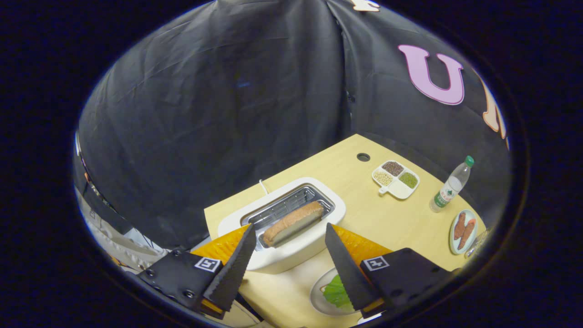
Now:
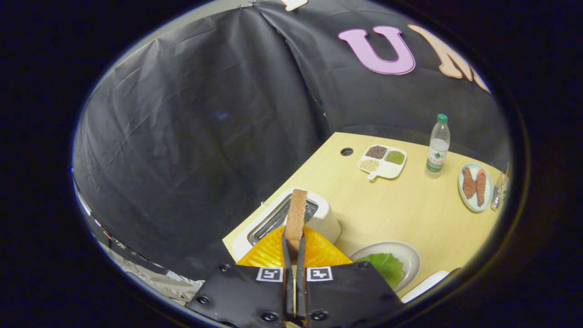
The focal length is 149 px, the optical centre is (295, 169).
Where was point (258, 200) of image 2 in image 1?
[255, 176]
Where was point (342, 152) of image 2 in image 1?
[359, 156]
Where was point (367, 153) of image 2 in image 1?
[383, 166]
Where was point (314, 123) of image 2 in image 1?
[338, 118]
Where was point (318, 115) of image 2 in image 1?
[344, 111]
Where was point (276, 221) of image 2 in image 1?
[278, 209]
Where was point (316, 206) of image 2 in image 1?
[331, 203]
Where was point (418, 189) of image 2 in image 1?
[418, 216]
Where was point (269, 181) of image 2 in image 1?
[271, 161]
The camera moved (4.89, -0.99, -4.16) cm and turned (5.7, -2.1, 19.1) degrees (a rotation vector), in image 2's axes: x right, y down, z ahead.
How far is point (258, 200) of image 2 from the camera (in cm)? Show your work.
Same point in image 1: (255, 176)
Lens distortion: small
Without the rotation = (255, 176) rotated by (-5.7, 2.1, -19.1) degrees = (267, 203)
Parallax in x = 267 − 258 = 9 px, too small to triangulate
Estimated depth ≈ 81.3 cm
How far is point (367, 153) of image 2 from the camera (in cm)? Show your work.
Same point in image 1: (383, 166)
Lens distortion: too large to triangulate
Estimated depth ≈ 50.6 cm
